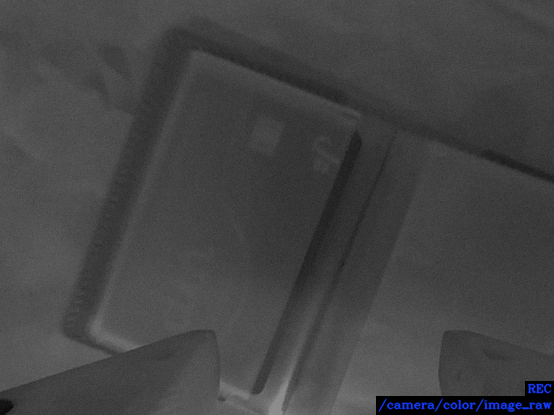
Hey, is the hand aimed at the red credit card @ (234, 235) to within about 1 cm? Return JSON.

{"result": false}

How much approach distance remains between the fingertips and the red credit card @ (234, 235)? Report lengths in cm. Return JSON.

{"result_cm": 4.7}

